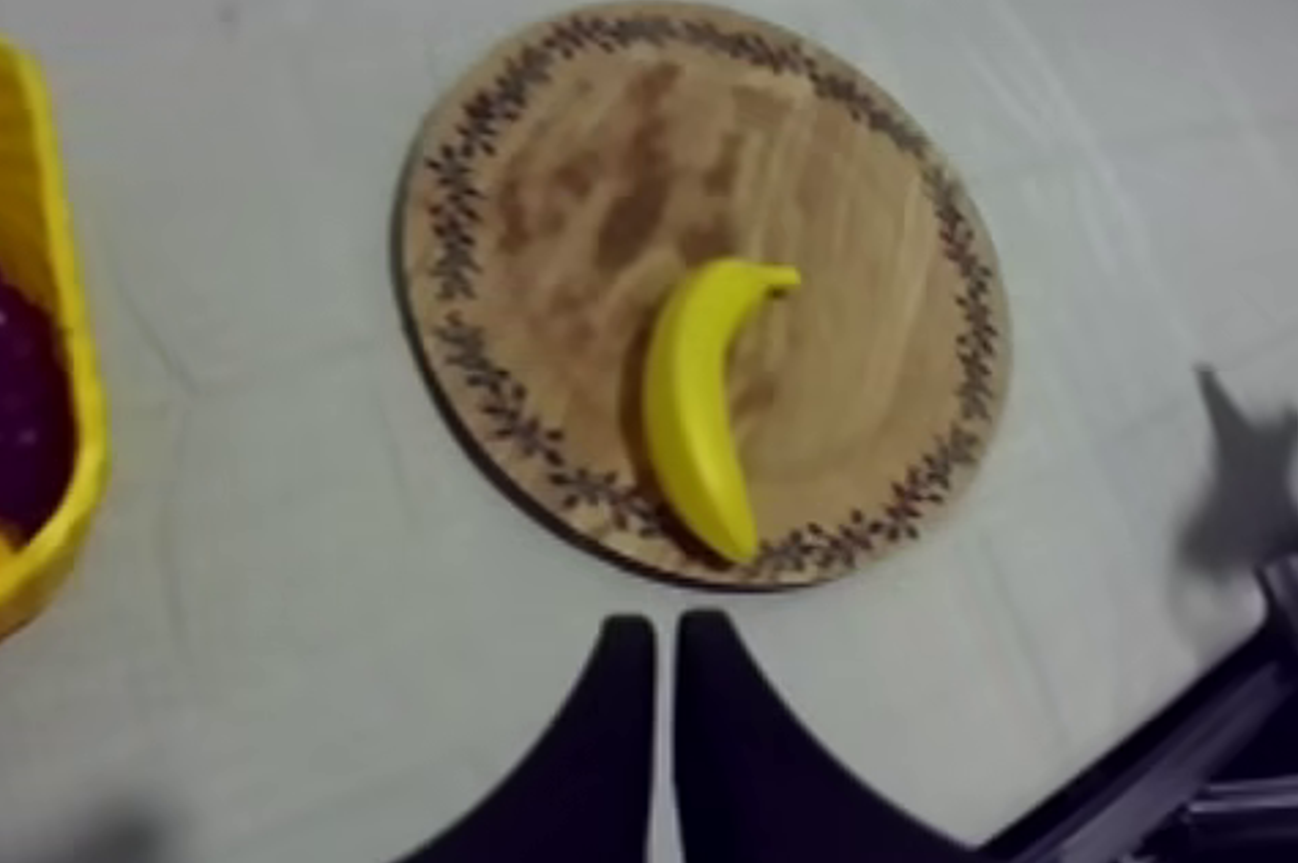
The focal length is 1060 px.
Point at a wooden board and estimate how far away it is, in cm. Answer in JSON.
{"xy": [657, 137], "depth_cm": 54.2}
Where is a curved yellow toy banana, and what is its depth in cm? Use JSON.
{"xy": [722, 290], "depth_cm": 48.4}
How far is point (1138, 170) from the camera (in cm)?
65.5
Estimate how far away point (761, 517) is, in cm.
46.3
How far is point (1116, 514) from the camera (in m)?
0.530
